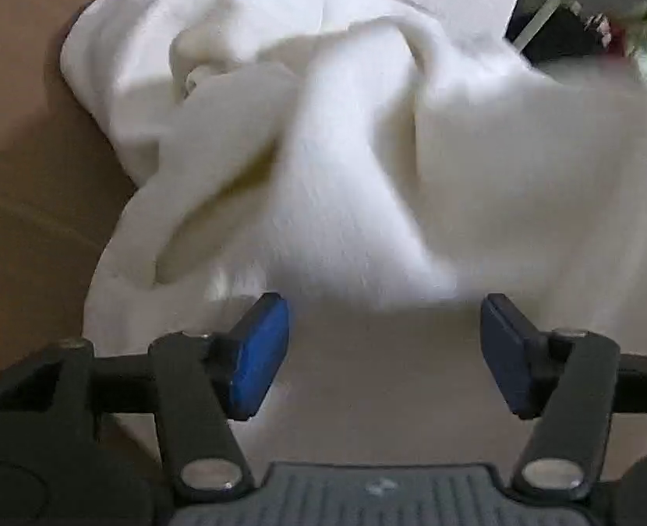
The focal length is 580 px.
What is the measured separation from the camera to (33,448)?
6.9 centimetres

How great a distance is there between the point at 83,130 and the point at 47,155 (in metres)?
0.03

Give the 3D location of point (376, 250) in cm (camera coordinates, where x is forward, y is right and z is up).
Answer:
(14.9, 1.3, 0.3)

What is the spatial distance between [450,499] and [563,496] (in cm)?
1.4

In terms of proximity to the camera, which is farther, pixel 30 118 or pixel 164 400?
pixel 30 118

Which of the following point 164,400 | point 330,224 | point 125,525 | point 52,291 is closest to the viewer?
point 125,525

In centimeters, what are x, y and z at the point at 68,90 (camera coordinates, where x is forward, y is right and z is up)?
(28.9, -14.3, 9.1)

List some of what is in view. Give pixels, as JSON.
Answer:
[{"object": "crumpled cream-white garment", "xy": [387, 157]}]

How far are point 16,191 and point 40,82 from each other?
0.262 feet

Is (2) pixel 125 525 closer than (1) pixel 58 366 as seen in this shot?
Yes

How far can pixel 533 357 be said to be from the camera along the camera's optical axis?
103 mm

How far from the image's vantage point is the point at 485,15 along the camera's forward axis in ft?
2.52

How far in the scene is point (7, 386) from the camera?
86mm

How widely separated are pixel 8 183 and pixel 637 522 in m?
0.27

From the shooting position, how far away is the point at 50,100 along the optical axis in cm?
27.9

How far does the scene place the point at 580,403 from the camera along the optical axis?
0.258 feet

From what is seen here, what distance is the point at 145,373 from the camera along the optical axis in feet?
0.31

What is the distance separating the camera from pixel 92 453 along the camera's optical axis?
0.07 meters
